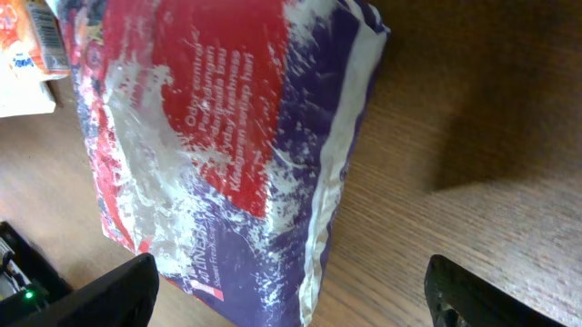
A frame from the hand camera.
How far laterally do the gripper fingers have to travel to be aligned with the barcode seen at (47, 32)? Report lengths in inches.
left by 7

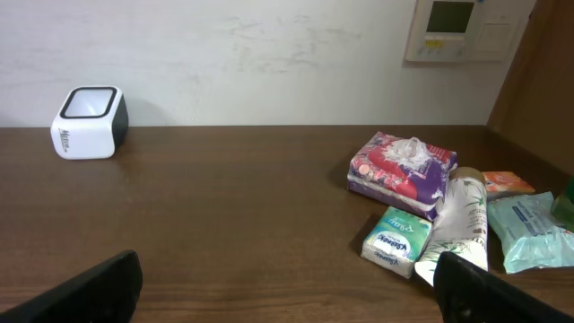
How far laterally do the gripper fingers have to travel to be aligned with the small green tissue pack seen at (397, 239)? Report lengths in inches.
right by 5

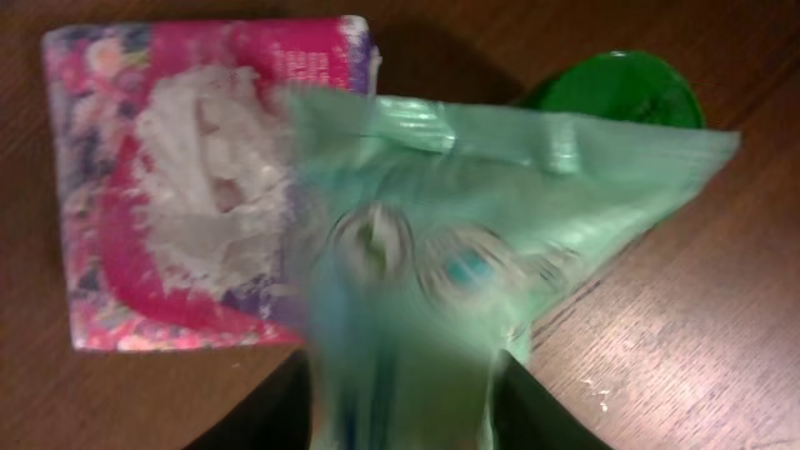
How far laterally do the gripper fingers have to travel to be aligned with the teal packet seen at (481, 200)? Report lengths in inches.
right by 1

